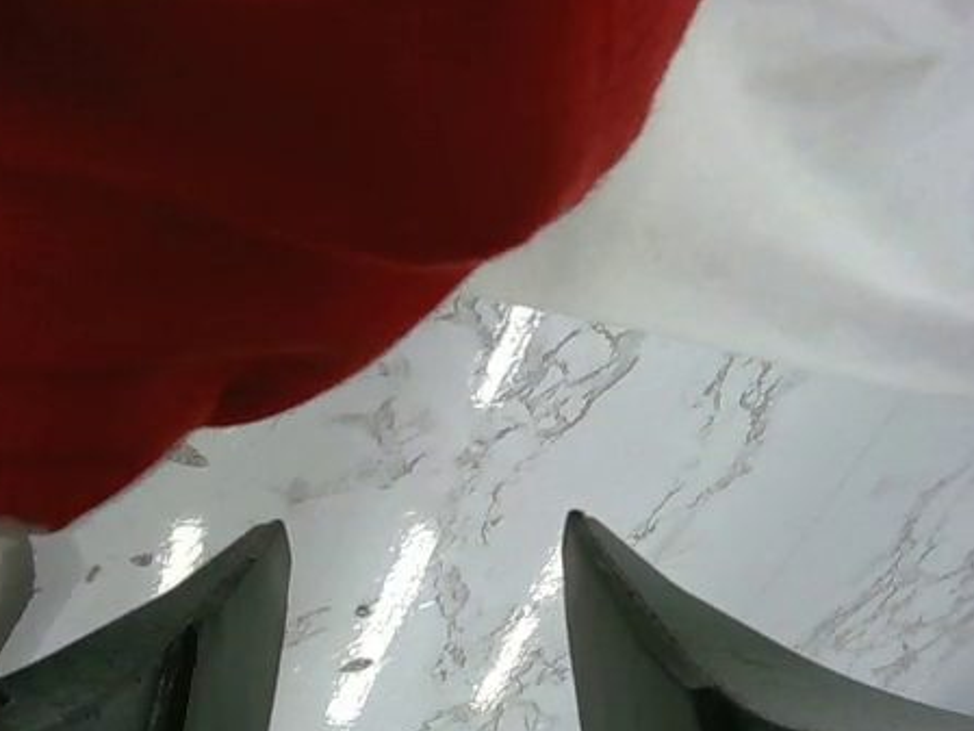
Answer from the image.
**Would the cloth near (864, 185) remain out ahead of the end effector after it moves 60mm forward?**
yes

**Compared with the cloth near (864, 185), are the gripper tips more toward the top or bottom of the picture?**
bottom

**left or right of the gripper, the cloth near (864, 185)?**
right

